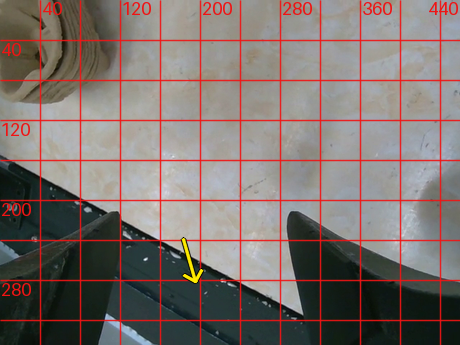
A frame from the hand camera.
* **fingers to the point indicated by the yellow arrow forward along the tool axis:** 5 cm
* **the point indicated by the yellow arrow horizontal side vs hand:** Left
